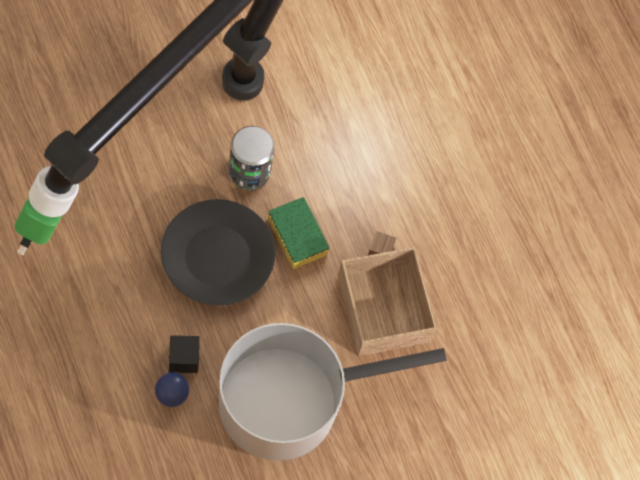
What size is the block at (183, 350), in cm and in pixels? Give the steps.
Physical size ≈ 6.0 cm
Edges: (183, 372), (184, 336)
Size in the image = sqrt((184 - 183)^2 + (372 - 336)^2) = 36 px
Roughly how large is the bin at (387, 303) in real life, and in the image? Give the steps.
Physical size ≈ 16.2 cm
Edges: (375, 254), (398, 347)
Size in the image = sqrt((398 - 375)^2 + (347 - 254)^2) = 96 px
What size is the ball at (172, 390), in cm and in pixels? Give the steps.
Physical size ≈ 5.5 cm
Edges: (172, 372), (172, 406)
Size in the image = 406 - 372 = 34 px
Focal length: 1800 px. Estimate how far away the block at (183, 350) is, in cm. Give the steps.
Depth = focal length * physical size / size in the image = 1800 * 6.0 / 36 = 300.0 cm
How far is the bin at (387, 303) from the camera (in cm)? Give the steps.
Depth = focal length * physical size / size in the image = 1800 * 16.2 / 96 = 303.8 cm
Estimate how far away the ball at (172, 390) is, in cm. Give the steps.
Depth = focal length * physical size / size in the image = 1800 * 5.5 / 34 = 291.2 cm
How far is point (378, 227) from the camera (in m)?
3.111
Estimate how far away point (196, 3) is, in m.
3.246
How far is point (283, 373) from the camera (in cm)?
299.0
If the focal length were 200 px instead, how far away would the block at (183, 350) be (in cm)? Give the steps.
Depth = focal length * physical size / size in the image = 200 * 6.0 / 36 = 33.3 cm
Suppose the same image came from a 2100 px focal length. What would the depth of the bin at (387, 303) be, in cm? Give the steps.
Depth = focal length * physical size / size in the image = 2100 * 16.2 / 96 = 354.4 cm
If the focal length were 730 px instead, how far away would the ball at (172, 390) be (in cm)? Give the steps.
Depth = focal length * physical size / size in the image = 730 * 5.5 / 34 = 118.1 cm
